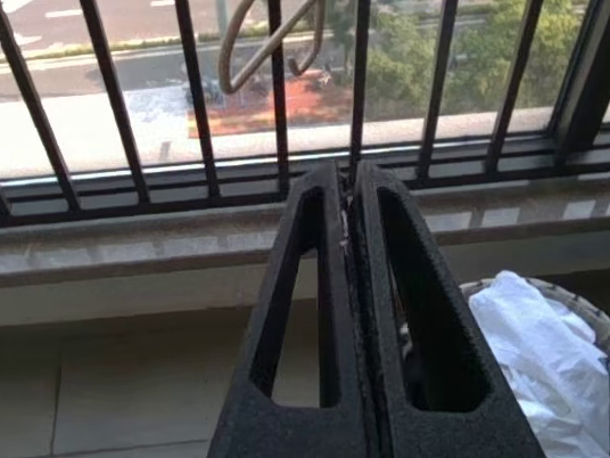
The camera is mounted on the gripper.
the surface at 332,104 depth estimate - 1245 millimetres
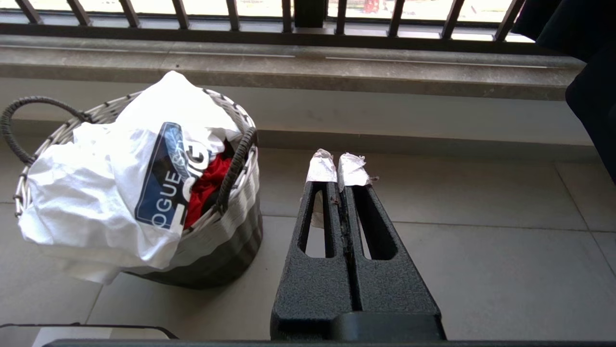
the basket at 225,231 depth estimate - 508 millimetres
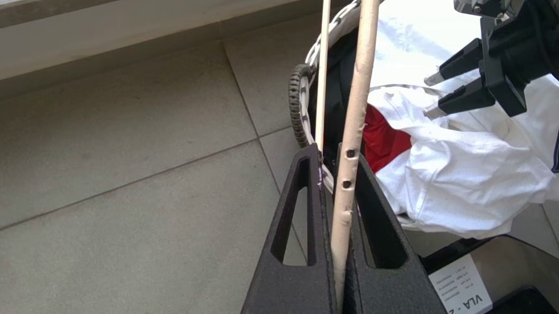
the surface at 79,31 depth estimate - 633 millimetres
